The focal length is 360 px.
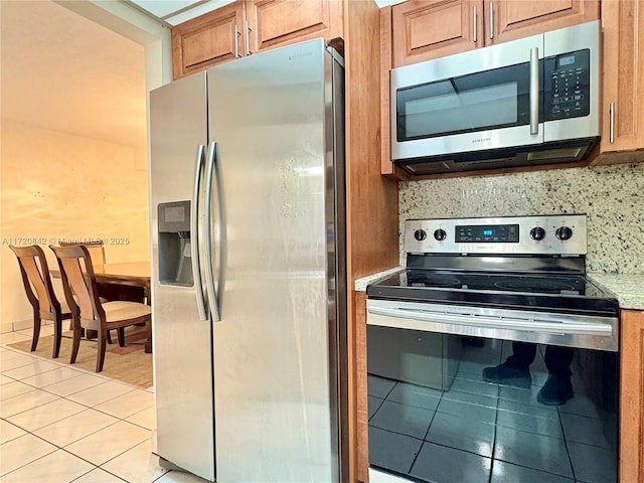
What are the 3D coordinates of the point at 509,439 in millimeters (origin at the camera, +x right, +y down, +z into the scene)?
(615, 647, 1178)

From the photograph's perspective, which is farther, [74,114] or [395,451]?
[74,114]

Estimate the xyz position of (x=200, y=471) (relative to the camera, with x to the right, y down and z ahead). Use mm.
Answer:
(-520, 985, 1541)

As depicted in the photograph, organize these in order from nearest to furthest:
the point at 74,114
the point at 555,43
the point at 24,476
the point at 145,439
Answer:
the point at 555,43, the point at 24,476, the point at 145,439, the point at 74,114

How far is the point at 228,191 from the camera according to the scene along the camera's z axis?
4.63 feet

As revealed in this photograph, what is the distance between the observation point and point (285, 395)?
133 centimetres

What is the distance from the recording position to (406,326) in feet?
4.29

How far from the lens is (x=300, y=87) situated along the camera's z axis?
1.27 metres

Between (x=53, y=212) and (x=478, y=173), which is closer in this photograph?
(x=478, y=173)

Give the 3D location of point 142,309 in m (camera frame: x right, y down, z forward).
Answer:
(-1.67, 0.63, 3.35)

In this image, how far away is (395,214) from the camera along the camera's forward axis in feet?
6.37

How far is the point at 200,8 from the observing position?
164 centimetres

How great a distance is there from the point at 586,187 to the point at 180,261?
1.86m

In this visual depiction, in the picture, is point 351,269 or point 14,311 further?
point 14,311

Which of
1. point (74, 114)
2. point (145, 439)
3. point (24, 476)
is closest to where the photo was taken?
point (24, 476)

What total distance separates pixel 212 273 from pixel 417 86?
1185mm

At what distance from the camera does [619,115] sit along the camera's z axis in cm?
127

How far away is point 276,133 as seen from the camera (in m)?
1.31

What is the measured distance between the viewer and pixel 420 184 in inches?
76.5

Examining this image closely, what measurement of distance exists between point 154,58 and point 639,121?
2.04m

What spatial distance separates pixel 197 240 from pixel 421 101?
44.4 inches

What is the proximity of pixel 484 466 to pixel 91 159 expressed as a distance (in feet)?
18.7

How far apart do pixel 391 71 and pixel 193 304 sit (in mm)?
1348
